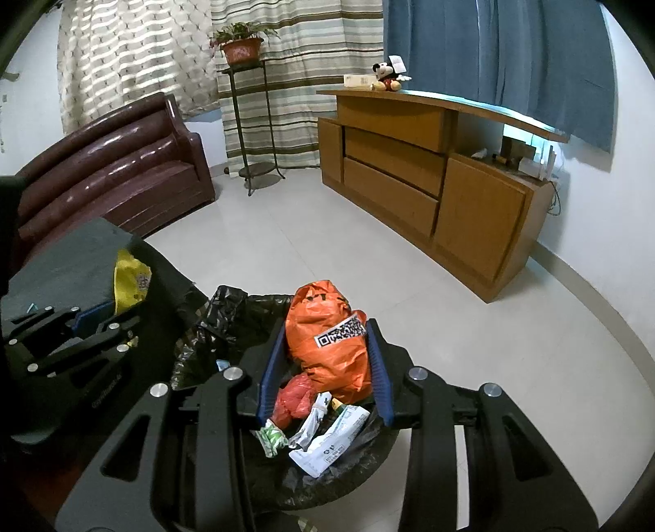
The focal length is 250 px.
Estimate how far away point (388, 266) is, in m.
1.05
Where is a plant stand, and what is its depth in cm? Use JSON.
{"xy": [251, 170], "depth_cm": 170.0}
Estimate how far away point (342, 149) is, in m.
1.30
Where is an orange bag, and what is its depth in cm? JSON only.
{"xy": [330, 353], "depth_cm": 9.8}
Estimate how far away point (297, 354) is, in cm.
10.2
